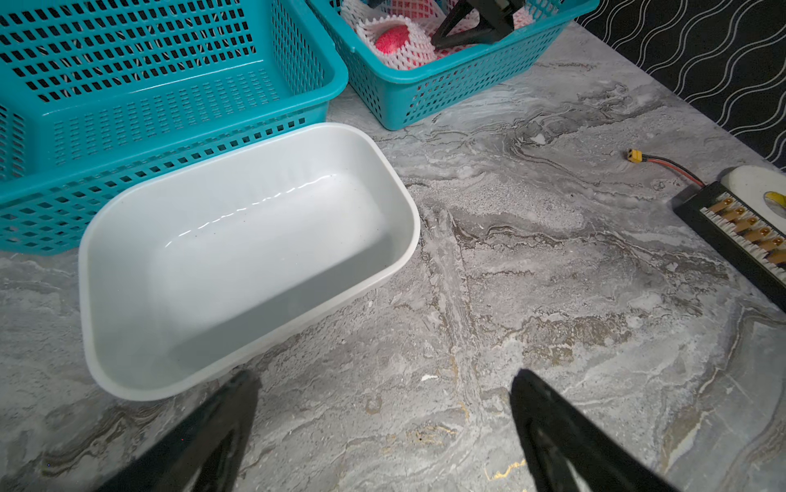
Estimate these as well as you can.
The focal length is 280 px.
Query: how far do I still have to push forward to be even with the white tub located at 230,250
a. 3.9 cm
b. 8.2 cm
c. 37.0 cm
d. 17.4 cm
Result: d.
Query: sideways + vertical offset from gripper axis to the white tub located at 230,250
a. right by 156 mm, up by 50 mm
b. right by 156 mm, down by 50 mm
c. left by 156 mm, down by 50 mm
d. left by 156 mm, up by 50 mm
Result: c.
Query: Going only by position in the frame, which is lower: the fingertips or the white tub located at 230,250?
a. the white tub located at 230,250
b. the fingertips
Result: b.
